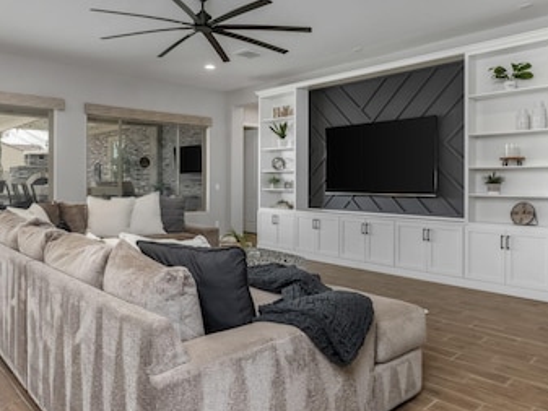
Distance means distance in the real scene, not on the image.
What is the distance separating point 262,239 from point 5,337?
194 inches

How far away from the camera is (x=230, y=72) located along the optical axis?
277 inches

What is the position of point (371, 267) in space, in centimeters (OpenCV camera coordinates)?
(122, 76, 596)

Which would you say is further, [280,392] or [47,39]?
[47,39]

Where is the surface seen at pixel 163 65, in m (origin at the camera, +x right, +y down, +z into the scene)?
(-1.55, -1.97, 6.61)

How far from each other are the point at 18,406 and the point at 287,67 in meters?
5.52

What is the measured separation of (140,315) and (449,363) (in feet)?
7.22

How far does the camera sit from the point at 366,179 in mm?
6233

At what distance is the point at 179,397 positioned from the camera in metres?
1.48

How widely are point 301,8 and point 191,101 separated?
397 cm

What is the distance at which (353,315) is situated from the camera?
2097 millimetres

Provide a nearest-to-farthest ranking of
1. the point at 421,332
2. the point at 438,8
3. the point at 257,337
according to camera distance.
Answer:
the point at 257,337, the point at 421,332, the point at 438,8

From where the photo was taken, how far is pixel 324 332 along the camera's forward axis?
1.94 metres

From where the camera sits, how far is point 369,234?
5978 mm

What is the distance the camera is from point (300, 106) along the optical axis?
6.93 metres

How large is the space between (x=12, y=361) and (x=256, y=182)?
7681 millimetres

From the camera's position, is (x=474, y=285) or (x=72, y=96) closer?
(x=474, y=285)

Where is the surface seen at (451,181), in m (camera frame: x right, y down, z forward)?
(2.06, -0.29, 5.53)

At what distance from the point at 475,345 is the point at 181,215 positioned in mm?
3808

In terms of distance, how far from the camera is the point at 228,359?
1.62m

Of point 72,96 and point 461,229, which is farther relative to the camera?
point 72,96

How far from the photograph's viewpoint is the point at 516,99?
499cm

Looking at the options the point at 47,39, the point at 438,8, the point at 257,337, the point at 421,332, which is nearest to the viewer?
the point at 257,337
